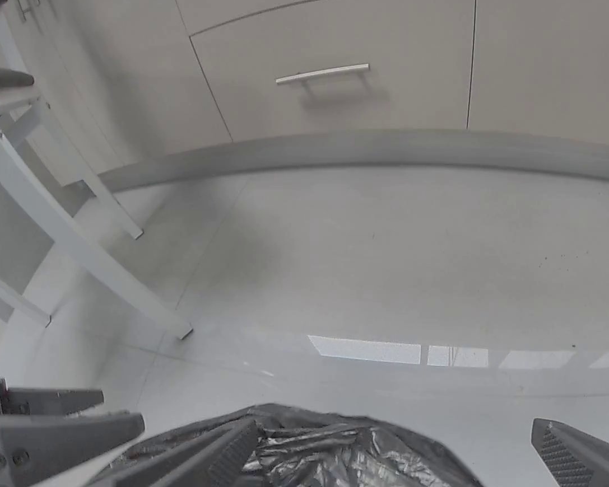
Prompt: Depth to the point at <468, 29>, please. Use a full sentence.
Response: The estimated depth of the point at <468, 29> from the camera is 12.3 inches.

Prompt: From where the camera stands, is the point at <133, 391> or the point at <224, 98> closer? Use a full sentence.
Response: Of the point at <133, 391> and the point at <224, 98>, nearest the camera position is the point at <133, 391>.

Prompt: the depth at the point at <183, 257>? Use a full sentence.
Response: The estimated depth of the point at <183, 257> from the camera is 23.0 inches.

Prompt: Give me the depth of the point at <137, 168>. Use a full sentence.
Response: The camera sees the point at <137, 168> at a depth of 33.3 inches.

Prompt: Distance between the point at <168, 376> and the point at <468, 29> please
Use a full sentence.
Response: distance from the point at <168, 376> to the point at <468, 29> is roughly 25.9 inches

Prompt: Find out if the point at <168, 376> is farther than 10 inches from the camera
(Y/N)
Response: Y

